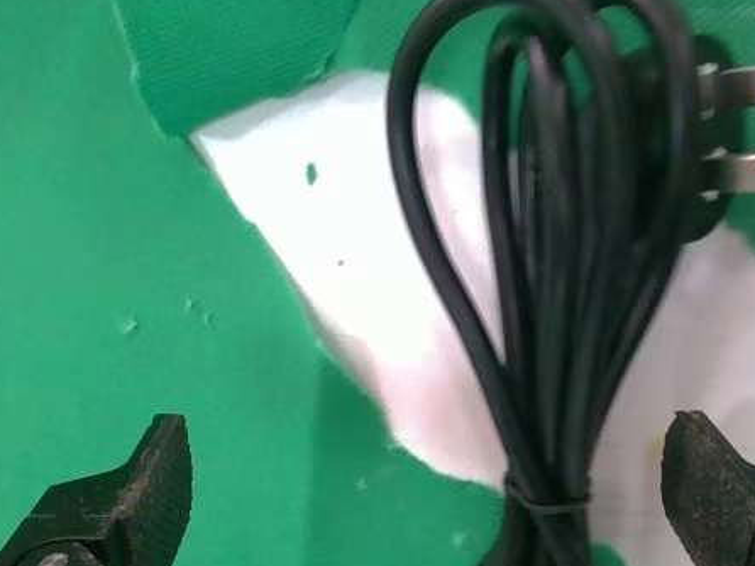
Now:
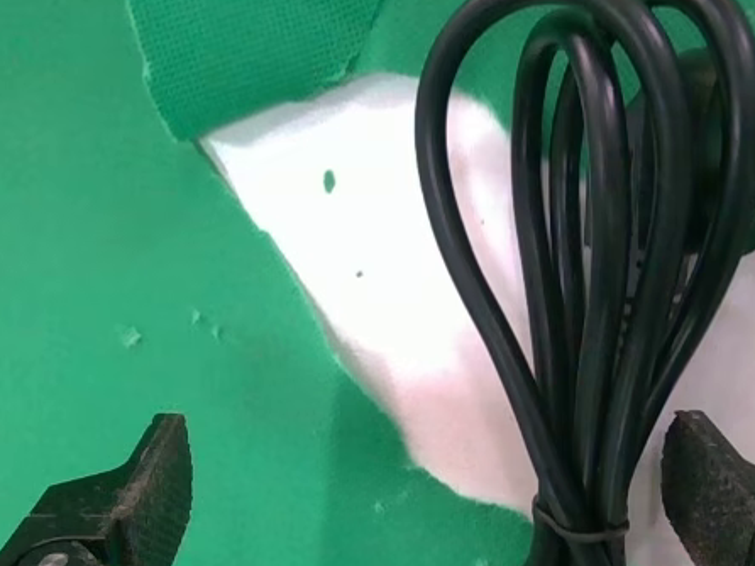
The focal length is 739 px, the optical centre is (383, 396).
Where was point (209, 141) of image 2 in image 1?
[197, 136]
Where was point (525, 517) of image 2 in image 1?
[498, 492]
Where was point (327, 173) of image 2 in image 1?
[309, 166]
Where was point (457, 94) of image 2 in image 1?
[428, 89]
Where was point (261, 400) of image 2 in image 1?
[250, 384]
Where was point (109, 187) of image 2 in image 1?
[104, 181]
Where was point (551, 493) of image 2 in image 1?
[517, 468]
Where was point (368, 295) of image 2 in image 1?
[348, 282]
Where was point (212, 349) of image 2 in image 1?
[203, 336]
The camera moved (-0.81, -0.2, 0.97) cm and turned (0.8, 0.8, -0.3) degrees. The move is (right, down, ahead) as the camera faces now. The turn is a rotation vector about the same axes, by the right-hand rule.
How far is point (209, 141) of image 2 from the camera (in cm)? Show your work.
Match in image 1: (197, 136)
Lens distortion: small
Without the rotation = (197, 136) rotated by (-0.8, -0.8, 0.3) degrees = (188, 146)
Shift in x = 188 - 209 = -21 px
Pixels from centre = 188 - 383 = -195 px
Depth = (focal length * move right - pixels from centre * move ahead) / shift = (739 * (-0.81) - (-195) * 0.97) / (-21) = (-598.59 - (-189.15)) / (-21) = -409.44 / (-21) = 19.5 cm
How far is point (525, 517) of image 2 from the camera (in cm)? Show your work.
Match in image 1: (498, 492)
Lens distortion: small
Without the rotation = (498, 492) rotated by (-0.8, -0.8, 0.3) degrees = (487, 503)
Shift in x = 487 - 525 = -38 px
Pixels from centre = 487 - 383 = 104 px
Depth = (focal length * move right - pixels from centre * move ahead) / shift = (739 * (-0.81) - 104 * 0.97) / (-38) = (-598.59 - 100.88) / (-38) = -699.47 / (-38) = 18.4 cm
